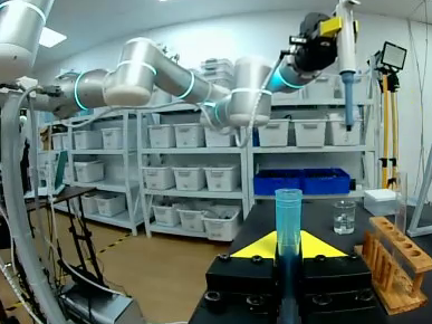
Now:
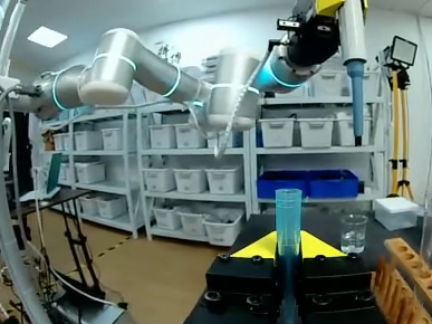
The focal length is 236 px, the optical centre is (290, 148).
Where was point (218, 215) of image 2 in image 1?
[216, 211]
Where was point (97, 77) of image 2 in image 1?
[122, 81]
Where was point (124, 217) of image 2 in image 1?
[123, 214]
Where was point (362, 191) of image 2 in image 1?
[353, 188]
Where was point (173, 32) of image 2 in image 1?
[172, 34]
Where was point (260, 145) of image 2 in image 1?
[257, 145]
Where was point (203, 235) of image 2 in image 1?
[202, 231]
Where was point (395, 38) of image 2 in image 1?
[386, 44]
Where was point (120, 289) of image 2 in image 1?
[122, 284]
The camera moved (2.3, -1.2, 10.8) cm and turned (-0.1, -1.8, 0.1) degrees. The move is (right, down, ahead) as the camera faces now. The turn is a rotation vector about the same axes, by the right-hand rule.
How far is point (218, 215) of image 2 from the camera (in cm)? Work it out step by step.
Match in image 1: (216, 211)
Lens distortion: too large to triangulate
Depth ≈ 214.7 cm
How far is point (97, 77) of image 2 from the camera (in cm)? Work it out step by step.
Match in image 1: (122, 81)
Lens distortion: too large to triangulate
Depth ≈ 37.3 cm
